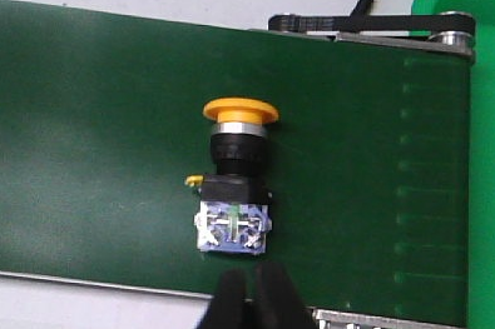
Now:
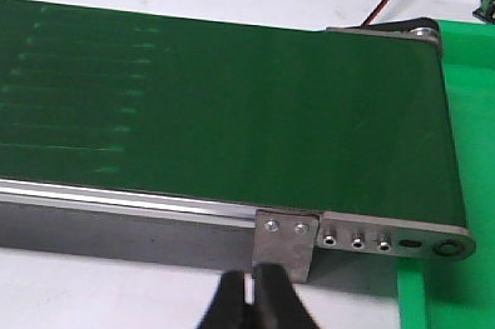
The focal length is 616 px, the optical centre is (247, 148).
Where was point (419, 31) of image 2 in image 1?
[450, 37]
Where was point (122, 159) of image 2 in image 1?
[105, 242]
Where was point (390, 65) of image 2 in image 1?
[409, 94]
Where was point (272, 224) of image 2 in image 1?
hidden
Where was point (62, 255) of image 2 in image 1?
[57, 288]
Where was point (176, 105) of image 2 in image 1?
[161, 163]
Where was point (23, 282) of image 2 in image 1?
[22, 319]
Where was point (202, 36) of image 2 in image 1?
[190, 53]
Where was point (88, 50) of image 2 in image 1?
[57, 79]
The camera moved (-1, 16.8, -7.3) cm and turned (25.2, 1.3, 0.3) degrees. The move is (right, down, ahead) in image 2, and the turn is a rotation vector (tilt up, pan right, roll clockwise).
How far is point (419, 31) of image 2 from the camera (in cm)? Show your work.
Same point in image 1: (450, 37)
Lens distortion: small
Without the rotation = (450, 37) rotated by (-25.2, -1.3, -0.3) degrees = (438, 312)
Disparity in y = 312 − 31 = 281 px
Pixels from centre = 312 − 148 = 164 px
Depth = (focal length × move down − pixels from centre × move ahead) ÷ disparity = (616 × 16.8 − 164 × (-7.3)) ÷ 281 = (10348.8 − (-1197.2)) ÷ 281 = 11546 ÷ 281 = 41.1 cm
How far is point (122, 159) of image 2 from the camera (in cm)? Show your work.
Same point in image 1: (105, 242)
Lens distortion: small
Without the rotation = (105, 242) rotated by (-25.2, -1.3, -0.3) degrees = (63, 564)
Disparity in y = 564 − 159 = 405 px
Pixels from centre = 564 − 148 = 416 px
Depth = (focal length × move down − pixels from centre × move ahead) ÷ disparity = (616 × 16.8 − 416 × (-7.3)) ÷ 405 = (10348.8 − (-3036.8)) ÷ 405 = 13385.6 ÷ 405 = 33.1 cm
